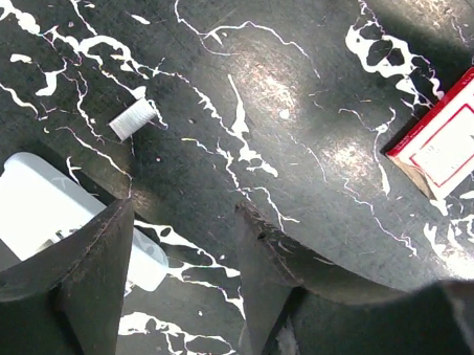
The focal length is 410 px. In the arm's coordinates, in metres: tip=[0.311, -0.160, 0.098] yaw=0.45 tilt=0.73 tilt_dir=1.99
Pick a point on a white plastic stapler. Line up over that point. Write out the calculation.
White plastic stapler: at (24, 209)
Spot straight below the gripper: (180, 168)
Offset right in the image ≈ -0.081 m
Offset up in the image ≈ -0.018 m
Image right, in the arm's axes = (cos(yaw), sin(yaw)) = (cos(0.45), sin(0.45)) = (0.900, 0.435)
Image up, in the arm's axes = (-sin(yaw), cos(yaw)) = (-0.435, 0.900)
Move = offset right × image right + offset up × image up = -0.081 × (0.900, 0.435) + (-0.018) × (-0.435, 0.900) = (-0.065, -0.051) m
Goal = tip + move = (0.311, -0.160) + (-0.065, -0.051) = (0.246, -0.211) m
Distance to move = √((-0.065)² + (-0.051)²) = 0.083 m
Lined up to begin with (within 0.02 m)? 0.083 ≥ 0.02, so no
